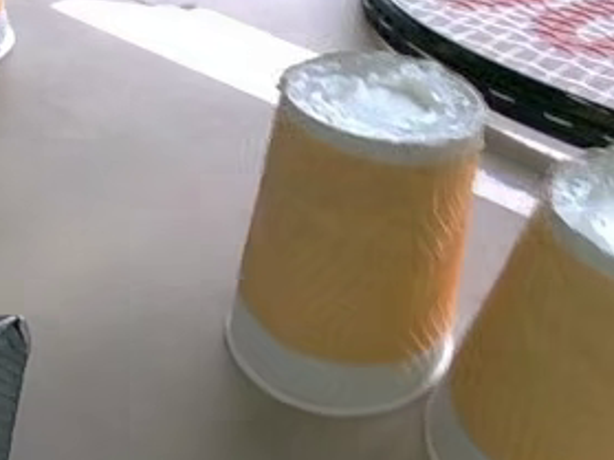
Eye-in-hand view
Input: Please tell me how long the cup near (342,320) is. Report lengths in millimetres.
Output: Roughly 101 millimetres.
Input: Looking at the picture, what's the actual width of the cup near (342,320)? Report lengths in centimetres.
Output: Roughly 5.6 centimetres.
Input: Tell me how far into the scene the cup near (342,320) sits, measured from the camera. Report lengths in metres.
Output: Roughly 0.231 metres.
